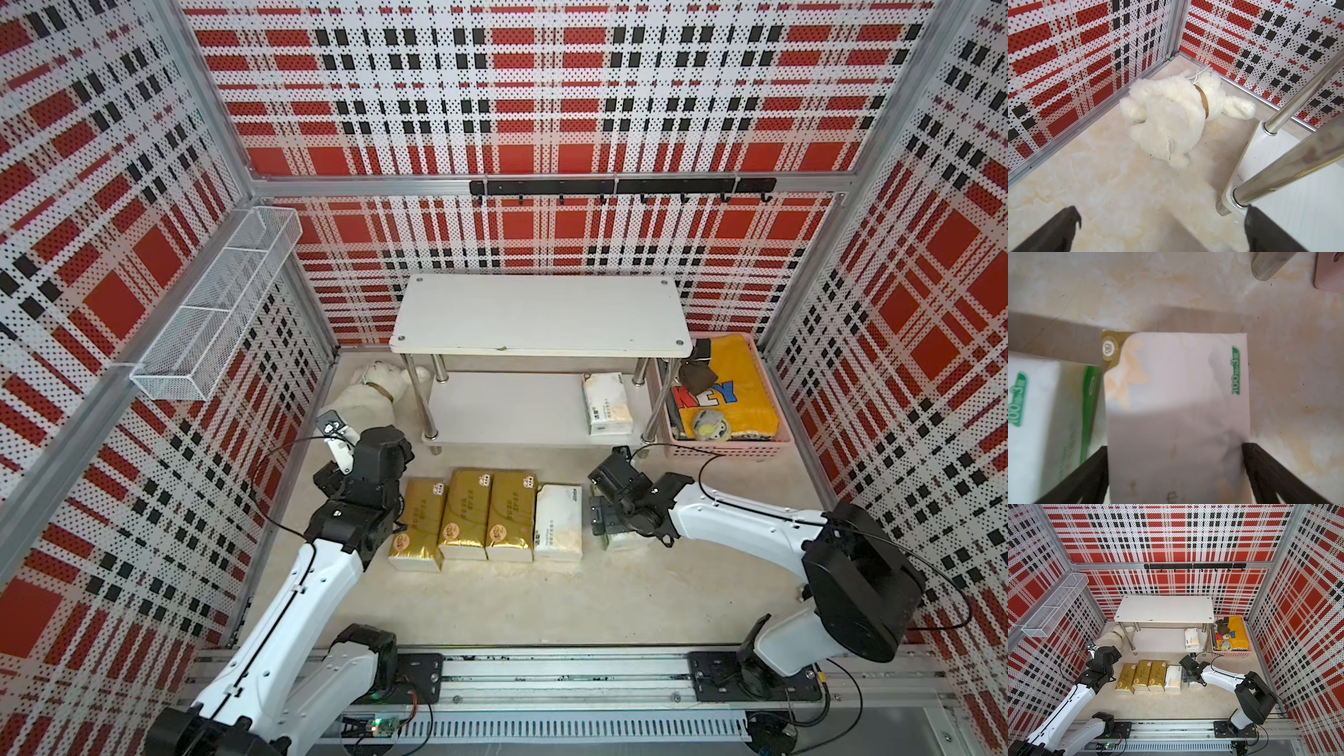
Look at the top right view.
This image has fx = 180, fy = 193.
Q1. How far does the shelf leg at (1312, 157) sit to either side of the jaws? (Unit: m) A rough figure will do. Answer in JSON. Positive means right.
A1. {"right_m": 0.14}

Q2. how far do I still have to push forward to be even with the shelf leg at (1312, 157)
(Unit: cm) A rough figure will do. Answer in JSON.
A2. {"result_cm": 6}

